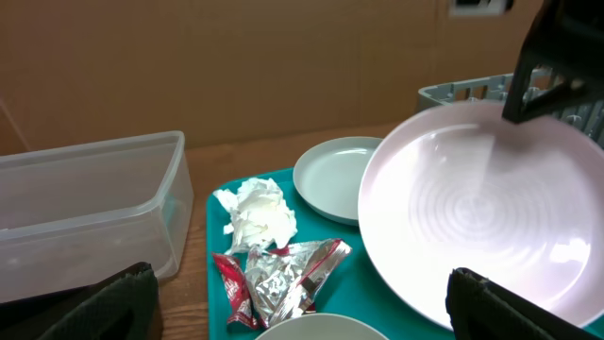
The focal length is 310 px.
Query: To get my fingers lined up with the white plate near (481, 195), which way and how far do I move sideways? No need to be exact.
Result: right: 6 in
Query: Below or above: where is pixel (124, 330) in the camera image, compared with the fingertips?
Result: below
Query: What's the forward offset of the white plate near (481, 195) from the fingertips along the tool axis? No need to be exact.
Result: 6 in
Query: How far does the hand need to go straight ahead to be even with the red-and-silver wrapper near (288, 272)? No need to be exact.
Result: 5 in
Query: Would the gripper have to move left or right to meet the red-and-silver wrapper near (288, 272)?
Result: left
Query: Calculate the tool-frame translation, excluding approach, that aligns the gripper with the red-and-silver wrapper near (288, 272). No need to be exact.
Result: left: 1 in, then down: 5 in
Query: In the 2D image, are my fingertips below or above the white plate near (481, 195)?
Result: below
